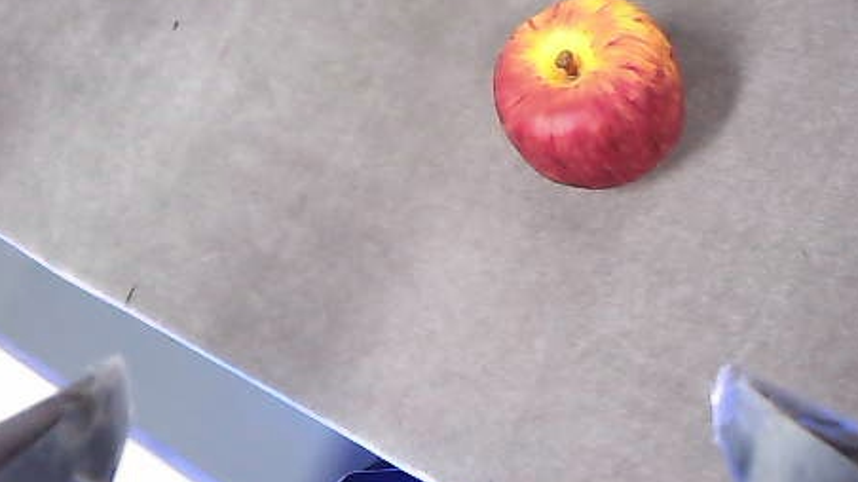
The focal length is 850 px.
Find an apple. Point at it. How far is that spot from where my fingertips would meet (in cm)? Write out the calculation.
Where the fingertips would meet: pixel (428, 390), depth ~ 13.4 cm
Apple: pixel (589, 90), depth ~ 31.1 cm
Ahead = object depth - fingertip depth = 31.1 - 13.4 = 17.7 cm
Right of the fingertips ~ 5.8 cm
Down from the fingertips ~ -7.5 cm
Straight-line distance = sqrt(ahead**2 + right**2 + down**2) = sqrt(17.7**2 + 5.8**2 + (-7.5)**2) = 20.1 cm
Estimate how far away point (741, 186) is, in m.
0.342
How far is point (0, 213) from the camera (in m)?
0.507
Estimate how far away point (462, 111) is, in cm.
40.3
